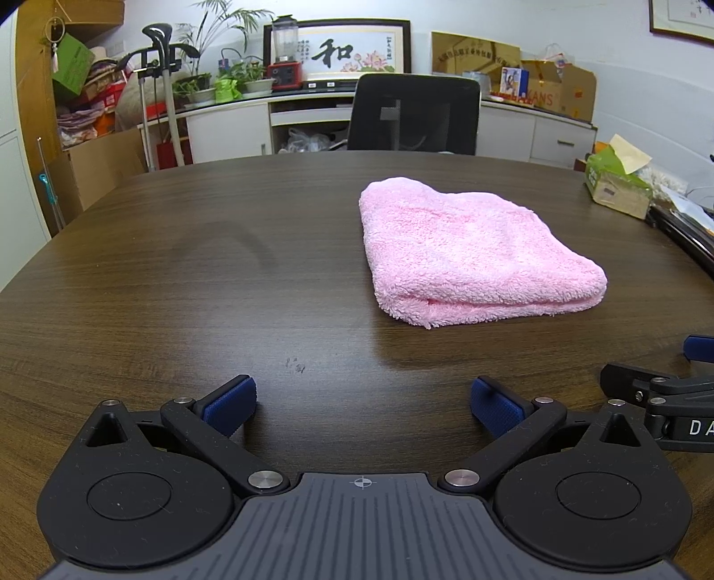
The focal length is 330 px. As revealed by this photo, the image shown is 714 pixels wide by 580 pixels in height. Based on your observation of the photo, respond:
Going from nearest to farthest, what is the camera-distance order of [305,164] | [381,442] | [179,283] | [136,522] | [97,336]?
[136,522]
[381,442]
[97,336]
[179,283]
[305,164]

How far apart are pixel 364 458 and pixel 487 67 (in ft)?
7.21

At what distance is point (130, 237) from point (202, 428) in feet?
1.03

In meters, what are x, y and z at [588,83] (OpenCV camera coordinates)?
(1.193, -1.156, 1.172)

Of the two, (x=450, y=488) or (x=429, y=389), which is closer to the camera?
(x=450, y=488)

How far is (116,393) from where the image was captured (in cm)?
14.0

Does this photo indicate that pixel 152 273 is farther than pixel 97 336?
Yes

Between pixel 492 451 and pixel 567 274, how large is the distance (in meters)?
0.16

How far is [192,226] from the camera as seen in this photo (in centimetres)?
29.4

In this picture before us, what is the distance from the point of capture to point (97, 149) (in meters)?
0.99

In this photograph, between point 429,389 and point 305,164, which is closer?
point 429,389

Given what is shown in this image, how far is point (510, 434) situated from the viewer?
7.6cm

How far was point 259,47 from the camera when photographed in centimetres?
144.6

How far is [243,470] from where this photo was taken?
63 millimetres

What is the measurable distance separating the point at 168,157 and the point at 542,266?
175.5cm

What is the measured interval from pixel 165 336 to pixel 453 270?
17.4cm

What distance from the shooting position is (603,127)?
122.7cm

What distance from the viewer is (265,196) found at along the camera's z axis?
1.144 feet

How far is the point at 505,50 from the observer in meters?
1.48

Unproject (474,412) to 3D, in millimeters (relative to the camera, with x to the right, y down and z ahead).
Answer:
(49, 50, 136)

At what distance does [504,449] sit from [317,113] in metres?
1.52

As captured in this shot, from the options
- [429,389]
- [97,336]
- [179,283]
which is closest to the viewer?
[429,389]

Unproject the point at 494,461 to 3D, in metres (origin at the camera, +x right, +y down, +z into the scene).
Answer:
(0.030, 0.037, 0.066)
